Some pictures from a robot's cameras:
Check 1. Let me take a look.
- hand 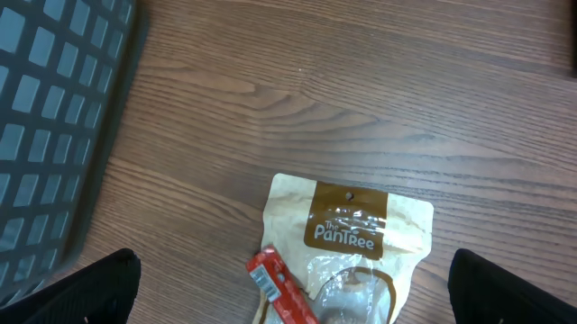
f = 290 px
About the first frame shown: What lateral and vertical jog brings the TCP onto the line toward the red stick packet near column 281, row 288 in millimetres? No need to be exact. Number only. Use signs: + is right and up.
[-7, -152]

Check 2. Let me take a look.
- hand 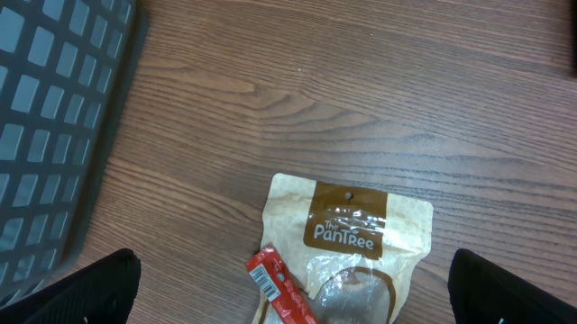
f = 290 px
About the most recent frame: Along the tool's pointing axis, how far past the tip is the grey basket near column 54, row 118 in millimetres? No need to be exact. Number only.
158

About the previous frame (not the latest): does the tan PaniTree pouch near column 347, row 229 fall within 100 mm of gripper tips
No.

